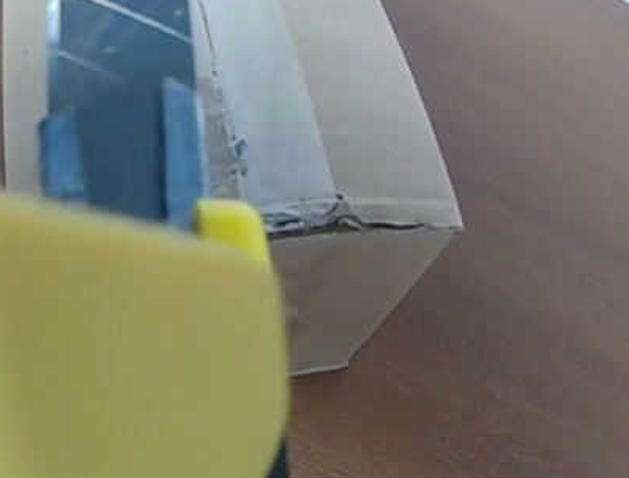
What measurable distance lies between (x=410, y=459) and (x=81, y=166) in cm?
28.6

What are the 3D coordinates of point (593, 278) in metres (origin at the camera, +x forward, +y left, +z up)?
(0.378, -0.173, -0.017)

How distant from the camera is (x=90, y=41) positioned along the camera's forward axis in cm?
7.3

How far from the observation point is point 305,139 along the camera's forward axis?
18.9 cm

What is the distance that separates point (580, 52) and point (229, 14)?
35.3 cm

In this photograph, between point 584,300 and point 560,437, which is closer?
point 560,437

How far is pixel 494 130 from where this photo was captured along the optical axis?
16.17 inches

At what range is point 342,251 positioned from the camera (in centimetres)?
19.2

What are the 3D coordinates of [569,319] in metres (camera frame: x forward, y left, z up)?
(0.364, -0.151, -0.041)

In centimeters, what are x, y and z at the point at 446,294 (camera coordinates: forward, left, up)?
(35.9, -7.3, -2.8)

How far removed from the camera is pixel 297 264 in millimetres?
195

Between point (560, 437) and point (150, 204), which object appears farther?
point (560, 437)

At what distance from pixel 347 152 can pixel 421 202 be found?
2.6cm

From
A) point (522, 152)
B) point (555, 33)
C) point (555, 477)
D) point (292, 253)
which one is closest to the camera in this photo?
point (292, 253)

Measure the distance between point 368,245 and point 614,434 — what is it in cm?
24.1

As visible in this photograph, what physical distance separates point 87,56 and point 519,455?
0.319 metres

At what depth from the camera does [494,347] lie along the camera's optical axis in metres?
0.350

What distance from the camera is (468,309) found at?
35.7 centimetres

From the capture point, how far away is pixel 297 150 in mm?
186

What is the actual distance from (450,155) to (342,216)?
23.4 cm

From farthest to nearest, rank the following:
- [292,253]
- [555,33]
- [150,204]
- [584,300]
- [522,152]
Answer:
[555,33] → [522,152] → [584,300] → [292,253] → [150,204]

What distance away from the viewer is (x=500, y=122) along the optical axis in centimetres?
41.4

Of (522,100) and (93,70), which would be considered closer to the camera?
(93,70)
